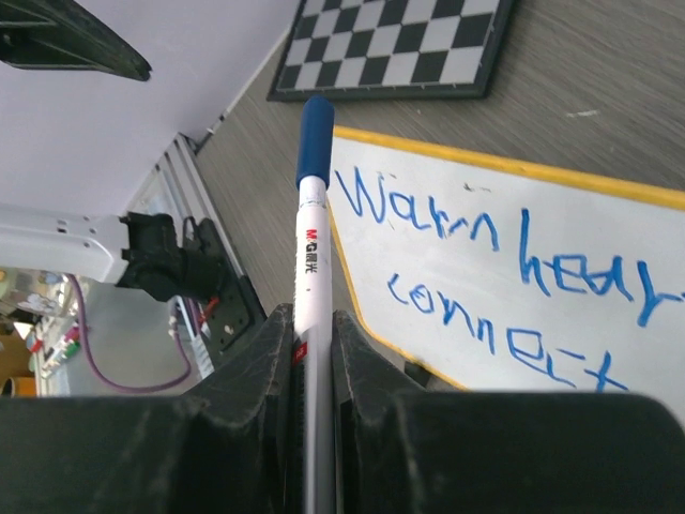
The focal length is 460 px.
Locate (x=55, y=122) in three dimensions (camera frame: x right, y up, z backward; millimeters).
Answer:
(-432, 202, -676)

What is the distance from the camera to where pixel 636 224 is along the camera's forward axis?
189 millimetres

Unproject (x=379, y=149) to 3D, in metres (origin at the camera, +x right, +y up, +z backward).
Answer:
(0.022, 0.063, -0.275)

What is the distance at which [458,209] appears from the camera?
0.257 m

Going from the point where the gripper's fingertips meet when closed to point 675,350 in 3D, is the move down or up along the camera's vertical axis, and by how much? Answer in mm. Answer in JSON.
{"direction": "down", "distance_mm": 22}

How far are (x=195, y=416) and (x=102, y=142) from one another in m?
0.814

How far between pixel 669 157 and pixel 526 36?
0.175 metres

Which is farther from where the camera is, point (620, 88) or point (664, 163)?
point (620, 88)

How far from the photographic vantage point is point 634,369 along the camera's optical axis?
234mm

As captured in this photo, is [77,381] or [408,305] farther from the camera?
[77,381]

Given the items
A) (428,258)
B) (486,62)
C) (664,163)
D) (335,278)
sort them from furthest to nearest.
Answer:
(335,278) → (486,62) → (664,163) → (428,258)

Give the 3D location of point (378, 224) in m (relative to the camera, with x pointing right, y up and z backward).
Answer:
(0.024, 0.022, -0.321)

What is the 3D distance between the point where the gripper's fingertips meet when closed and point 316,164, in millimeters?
50

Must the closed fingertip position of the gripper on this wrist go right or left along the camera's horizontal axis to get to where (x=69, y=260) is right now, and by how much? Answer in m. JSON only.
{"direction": "left", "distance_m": 0.275}

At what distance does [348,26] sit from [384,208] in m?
0.356

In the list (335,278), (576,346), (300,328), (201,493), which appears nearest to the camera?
(201,493)

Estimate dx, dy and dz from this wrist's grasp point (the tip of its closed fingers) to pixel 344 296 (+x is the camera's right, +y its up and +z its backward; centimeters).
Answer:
(1.1, -2.2, -34.3)

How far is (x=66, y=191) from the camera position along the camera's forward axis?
76.5 cm

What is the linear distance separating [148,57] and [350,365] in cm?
72.0

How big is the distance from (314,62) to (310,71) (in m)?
0.011

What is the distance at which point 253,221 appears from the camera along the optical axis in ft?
2.028

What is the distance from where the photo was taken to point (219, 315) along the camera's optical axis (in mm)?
598

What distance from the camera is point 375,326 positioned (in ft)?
1.376

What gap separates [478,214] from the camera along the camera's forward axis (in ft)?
0.813

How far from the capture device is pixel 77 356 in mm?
835

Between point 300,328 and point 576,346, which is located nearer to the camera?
point 300,328
